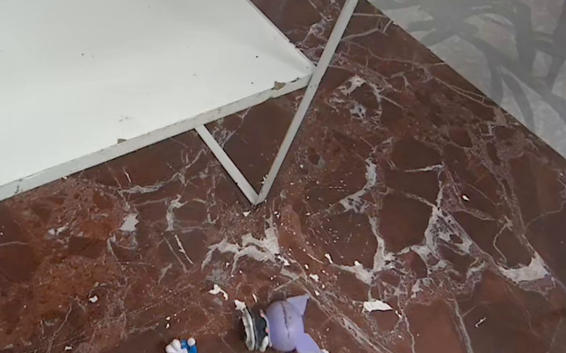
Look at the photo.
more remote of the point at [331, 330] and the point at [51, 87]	The point at [331, 330].
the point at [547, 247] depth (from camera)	60.0cm.
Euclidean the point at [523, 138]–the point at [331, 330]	43.3cm.
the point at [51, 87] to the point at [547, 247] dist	55.4cm.
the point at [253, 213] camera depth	48.9cm.
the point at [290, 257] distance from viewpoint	47.2cm.
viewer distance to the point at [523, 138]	72.2cm.
